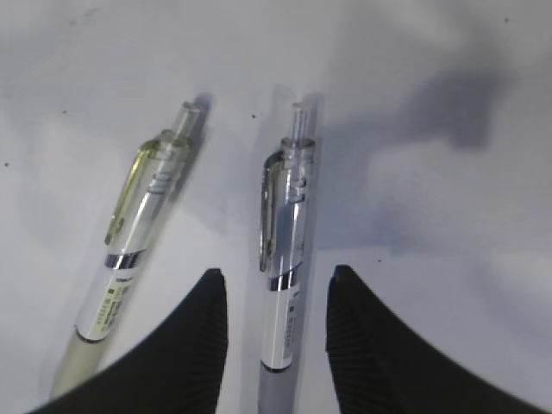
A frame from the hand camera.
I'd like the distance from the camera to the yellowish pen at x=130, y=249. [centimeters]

Its depth is about 14.5 cm.

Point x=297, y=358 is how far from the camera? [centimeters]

The depth is 16.5 cm.

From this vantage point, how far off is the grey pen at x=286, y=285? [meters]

Looks like 0.144 m.

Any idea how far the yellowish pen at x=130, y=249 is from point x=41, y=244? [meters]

Approximately 0.040 m.

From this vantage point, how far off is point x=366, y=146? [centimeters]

Looks like 13.6 cm.

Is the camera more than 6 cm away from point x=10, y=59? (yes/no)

Yes

